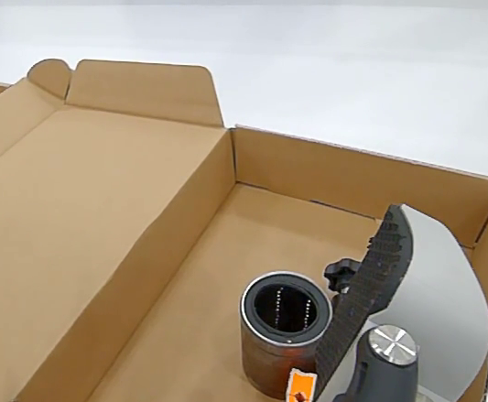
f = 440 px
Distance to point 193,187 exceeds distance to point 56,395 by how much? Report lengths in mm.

107 millimeters

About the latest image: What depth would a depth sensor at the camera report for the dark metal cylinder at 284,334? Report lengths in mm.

251 millimeters

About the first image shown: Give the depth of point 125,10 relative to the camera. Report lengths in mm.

2514 millimeters

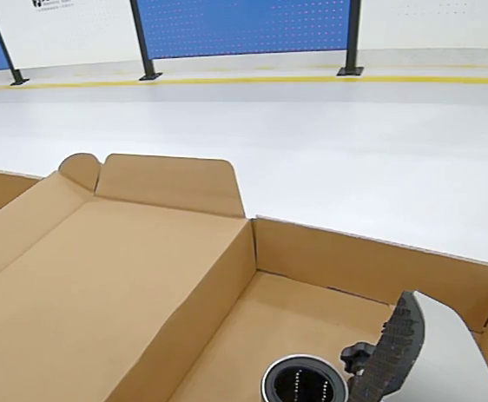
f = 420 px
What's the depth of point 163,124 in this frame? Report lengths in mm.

2475 millimeters

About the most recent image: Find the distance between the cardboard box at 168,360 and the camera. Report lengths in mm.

307 millimeters

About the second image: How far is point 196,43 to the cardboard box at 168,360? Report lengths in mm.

2985 millimeters

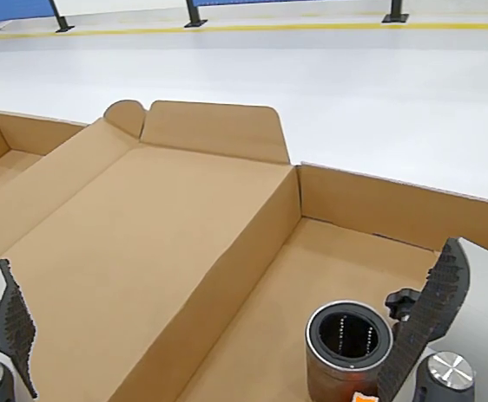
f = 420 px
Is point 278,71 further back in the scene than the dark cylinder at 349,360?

Yes

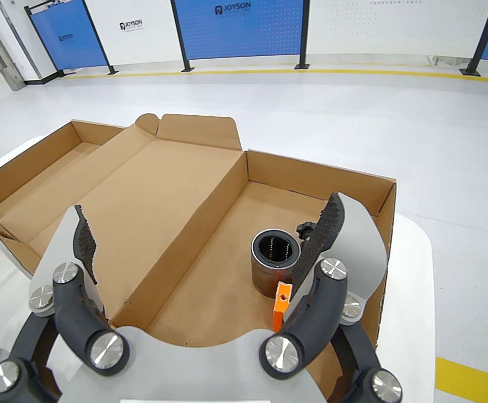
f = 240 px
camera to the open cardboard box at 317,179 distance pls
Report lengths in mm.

383 millimeters

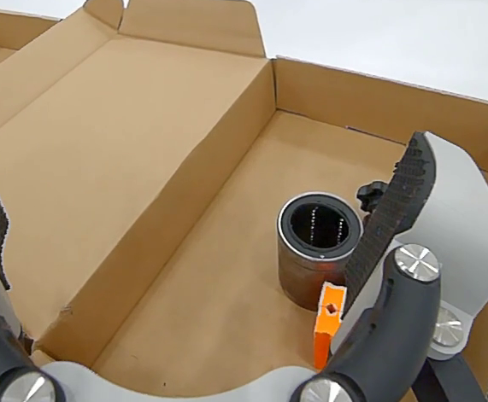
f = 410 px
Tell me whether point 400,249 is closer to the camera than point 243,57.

Yes

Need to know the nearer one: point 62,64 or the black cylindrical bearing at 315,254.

The black cylindrical bearing at 315,254

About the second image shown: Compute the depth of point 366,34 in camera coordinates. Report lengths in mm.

2694 millimeters

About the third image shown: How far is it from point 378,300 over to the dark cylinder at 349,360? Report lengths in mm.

122 millimeters

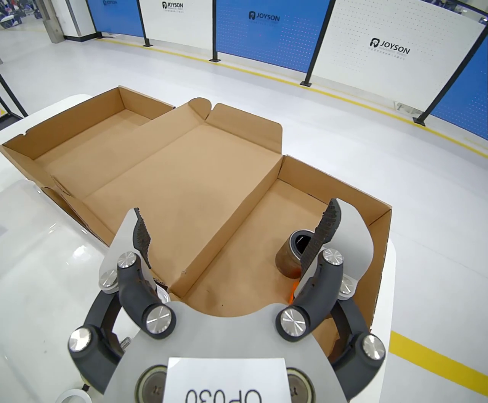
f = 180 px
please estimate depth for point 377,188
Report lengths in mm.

1292 millimeters

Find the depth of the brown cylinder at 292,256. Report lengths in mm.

241 millimeters

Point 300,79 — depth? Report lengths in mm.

2313 millimeters

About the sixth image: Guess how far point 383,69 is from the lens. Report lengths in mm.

1827 millimeters

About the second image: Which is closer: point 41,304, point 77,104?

Point 41,304

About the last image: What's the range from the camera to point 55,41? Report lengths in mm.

3195 millimeters

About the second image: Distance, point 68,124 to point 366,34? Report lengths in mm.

1859 millimeters

